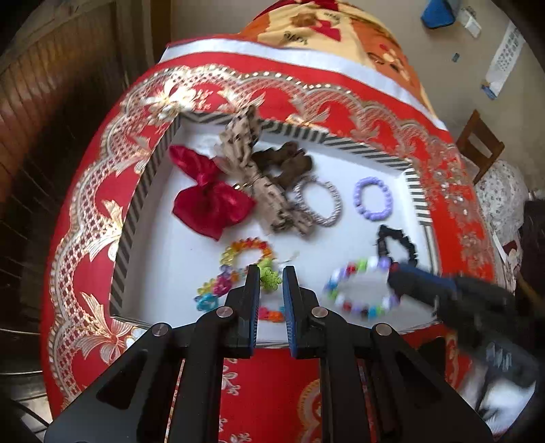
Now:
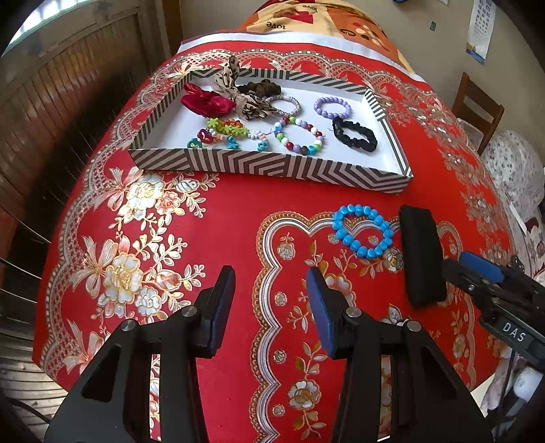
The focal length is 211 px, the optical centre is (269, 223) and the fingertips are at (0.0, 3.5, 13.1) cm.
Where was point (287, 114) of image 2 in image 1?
[327, 221]
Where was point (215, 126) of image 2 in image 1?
[231, 262]
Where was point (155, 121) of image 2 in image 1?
[136, 220]
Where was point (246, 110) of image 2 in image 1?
[276, 224]
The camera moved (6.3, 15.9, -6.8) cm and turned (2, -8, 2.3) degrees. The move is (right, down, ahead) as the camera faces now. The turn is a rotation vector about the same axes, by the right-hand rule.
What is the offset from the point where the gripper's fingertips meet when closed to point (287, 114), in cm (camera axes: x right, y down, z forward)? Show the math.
Same point in image 1: (327, 221)
Lens distortion: too large to triangulate
Depth: about 27.2 cm
Right of the camera: about 2.6 cm
Down from the camera: about -15.6 cm
From the fingertips = (right, down, depth) - fingertips = (2.6, -15.6, 27.2) - (0.0, 3.5, 13.1) = (2.6, -19.1, 14.1) cm
Would closing now pinch that exact spot? no
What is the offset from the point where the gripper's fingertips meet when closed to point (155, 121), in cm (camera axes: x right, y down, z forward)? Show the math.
Same point in image 1: (136, 220)
Lens distortion: too large to triangulate
Depth: about 23.6 cm
Right of the camera: about -15.8 cm
Down from the camera: about -14.1 cm
From the fingertips = (right, down, depth) - fingertips = (-15.8, -14.1, 23.6) - (0.0, 3.5, 13.1) = (-15.8, -17.6, 10.5) cm
Would closing now pinch that exact spot? no
